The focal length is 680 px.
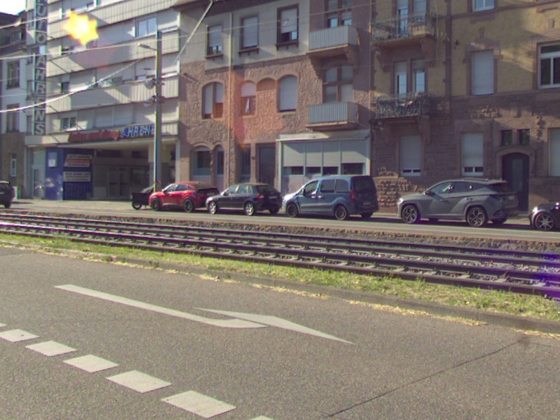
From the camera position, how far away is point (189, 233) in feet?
62.4

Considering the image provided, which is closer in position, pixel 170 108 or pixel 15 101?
pixel 170 108

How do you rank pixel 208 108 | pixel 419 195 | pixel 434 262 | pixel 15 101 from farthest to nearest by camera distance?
pixel 15 101, pixel 208 108, pixel 419 195, pixel 434 262

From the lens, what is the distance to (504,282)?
10392 mm

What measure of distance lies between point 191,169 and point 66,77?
635 inches

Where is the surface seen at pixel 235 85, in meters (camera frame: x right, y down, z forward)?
(-2.44, -6.87, 38.10)

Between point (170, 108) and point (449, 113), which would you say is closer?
point (449, 113)

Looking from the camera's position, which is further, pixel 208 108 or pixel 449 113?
pixel 208 108

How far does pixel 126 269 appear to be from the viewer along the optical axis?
10850mm

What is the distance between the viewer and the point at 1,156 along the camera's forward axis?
58.3 m

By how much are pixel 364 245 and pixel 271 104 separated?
22428 millimetres

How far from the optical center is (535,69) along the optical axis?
26059mm

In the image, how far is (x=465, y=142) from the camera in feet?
93.5

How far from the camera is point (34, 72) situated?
169ft

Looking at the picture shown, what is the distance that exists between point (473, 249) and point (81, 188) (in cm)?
4298

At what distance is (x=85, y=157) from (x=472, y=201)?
36949mm

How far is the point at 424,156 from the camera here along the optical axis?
29.6m

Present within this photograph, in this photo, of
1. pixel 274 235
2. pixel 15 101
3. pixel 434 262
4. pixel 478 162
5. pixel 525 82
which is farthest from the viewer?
pixel 15 101

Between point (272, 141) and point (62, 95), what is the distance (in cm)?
2227

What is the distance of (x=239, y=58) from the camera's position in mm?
37843

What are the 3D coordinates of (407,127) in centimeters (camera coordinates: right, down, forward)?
(580, -365, 3019)

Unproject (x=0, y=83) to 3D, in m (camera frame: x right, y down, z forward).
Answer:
(-23.47, -10.43, 58.09)

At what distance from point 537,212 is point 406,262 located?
11.3 meters
